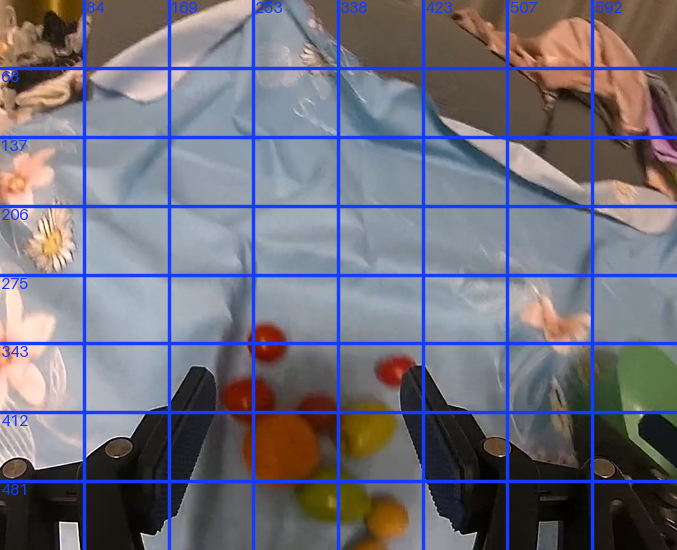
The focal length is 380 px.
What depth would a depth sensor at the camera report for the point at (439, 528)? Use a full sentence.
Relative to the camera, the point at (439, 528) sits at a depth of 208 millimetres.
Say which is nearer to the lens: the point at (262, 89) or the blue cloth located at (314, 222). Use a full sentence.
From the camera's viewpoint, the closer of the point at (262, 89) and the blue cloth located at (314, 222) is the blue cloth located at (314, 222).
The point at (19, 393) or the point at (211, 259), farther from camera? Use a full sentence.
Ranking the point at (19, 393) and the point at (211, 259) by depth, the farther comes out as the point at (211, 259).
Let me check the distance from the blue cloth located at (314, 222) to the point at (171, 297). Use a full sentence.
The distance from the blue cloth located at (314, 222) to the point at (171, 297) is 148 millimetres.
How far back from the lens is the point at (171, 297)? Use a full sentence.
The camera sees the point at (171, 297) at a depth of 248 millimetres.
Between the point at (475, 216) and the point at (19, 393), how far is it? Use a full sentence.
The Euclidean distance from the point at (19, 393) to the point at (475, 216) measures 525 millimetres.
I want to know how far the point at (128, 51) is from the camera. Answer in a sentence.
The distance between the camera and the point at (128, 51) comes out to 427 millimetres.
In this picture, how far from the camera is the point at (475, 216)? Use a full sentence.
The point at (475, 216) appears at a camera distance of 486 millimetres.
